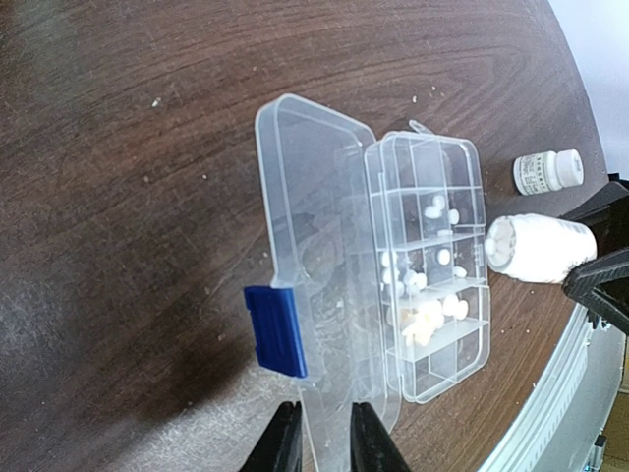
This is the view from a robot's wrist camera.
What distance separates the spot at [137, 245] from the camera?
100 millimetres

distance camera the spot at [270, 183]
88 millimetres

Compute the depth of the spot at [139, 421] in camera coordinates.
98 millimetres

